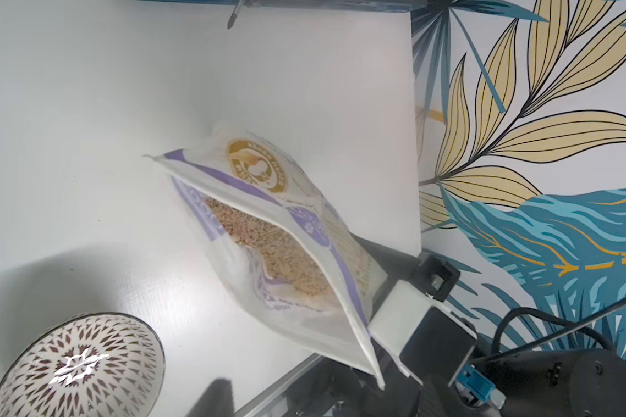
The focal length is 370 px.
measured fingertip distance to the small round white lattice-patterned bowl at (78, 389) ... 12.9 inches
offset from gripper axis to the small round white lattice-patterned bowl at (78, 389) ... left by 8.3 inches, down by 8.0 inches
